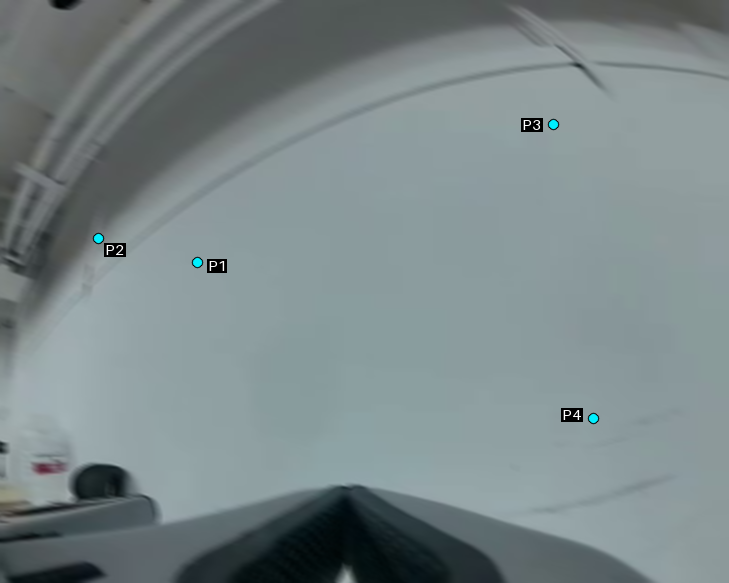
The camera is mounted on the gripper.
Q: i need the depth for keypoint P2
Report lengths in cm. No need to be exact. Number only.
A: 145
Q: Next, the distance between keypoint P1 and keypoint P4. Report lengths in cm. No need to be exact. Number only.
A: 112
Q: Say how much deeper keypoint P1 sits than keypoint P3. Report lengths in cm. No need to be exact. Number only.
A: 25
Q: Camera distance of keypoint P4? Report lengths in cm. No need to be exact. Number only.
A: 38
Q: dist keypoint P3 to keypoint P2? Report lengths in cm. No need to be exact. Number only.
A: 239
